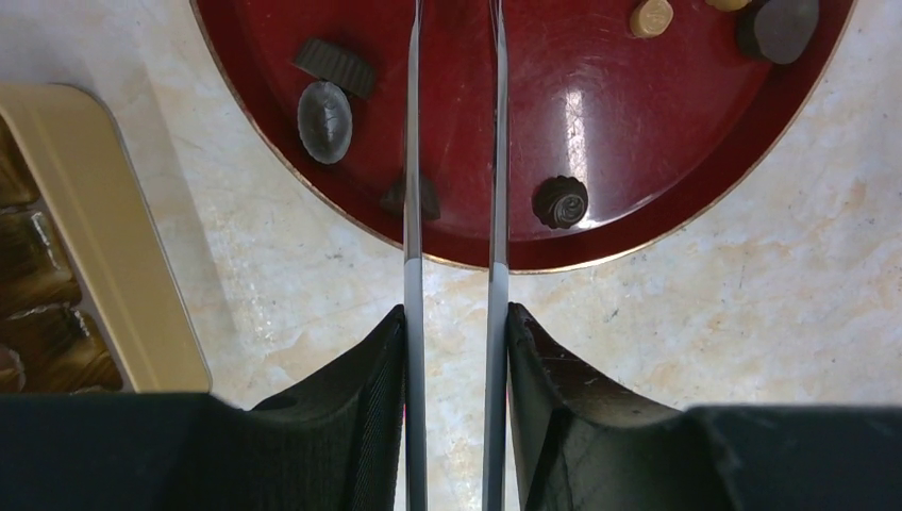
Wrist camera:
- Consider the red tray at [649, 116]. Is the gold plastic compartment tray at [61, 125] to its right or its left in the image?
= left
- Is 0.1 m of forward travel enough to carry the fingertips beyond the point where they line up with the gold plastic compartment tray at [61, 125]?
= yes
